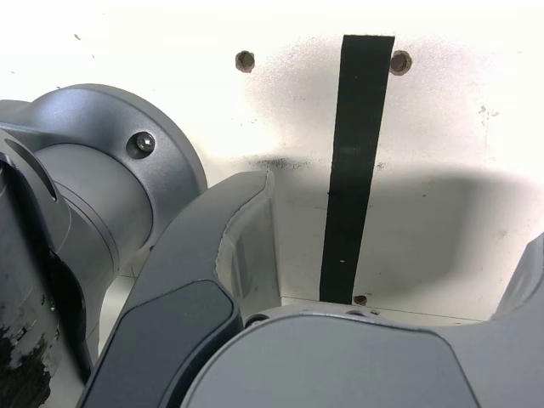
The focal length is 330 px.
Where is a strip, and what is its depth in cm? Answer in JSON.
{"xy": [365, 59], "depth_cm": 13.5}
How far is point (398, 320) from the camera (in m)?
0.208
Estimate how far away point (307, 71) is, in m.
0.141
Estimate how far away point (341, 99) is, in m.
0.145
